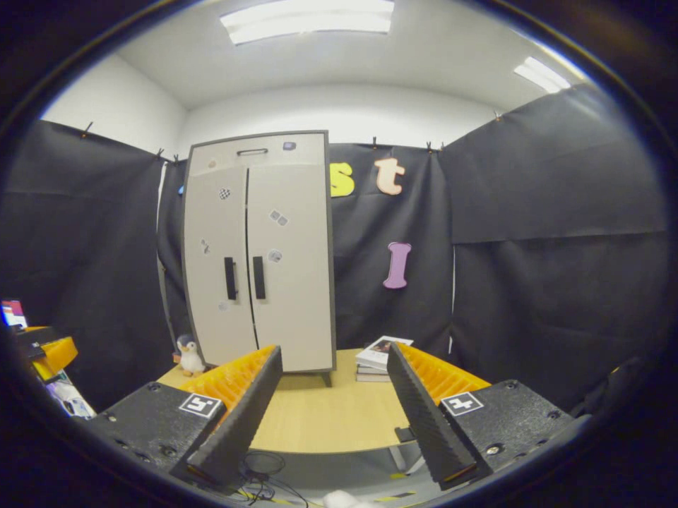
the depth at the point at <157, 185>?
1.035 metres
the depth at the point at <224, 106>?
1.337 metres
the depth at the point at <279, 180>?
0.678 metres
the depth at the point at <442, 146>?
1.305 metres
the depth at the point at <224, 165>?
0.663 metres
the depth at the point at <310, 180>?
0.696 metres
